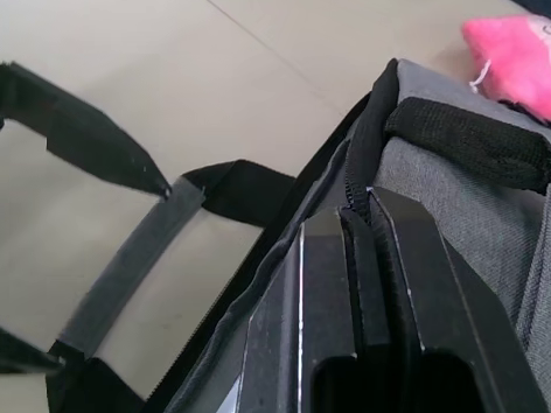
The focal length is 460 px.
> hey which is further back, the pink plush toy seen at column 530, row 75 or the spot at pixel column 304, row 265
The pink plush toy seen at column 530, row 75.
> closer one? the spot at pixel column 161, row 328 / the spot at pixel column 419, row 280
The spot at pixel column 419, row 280.
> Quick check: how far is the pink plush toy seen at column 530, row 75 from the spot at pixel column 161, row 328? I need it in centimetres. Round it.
Approximately 25 centimetres.
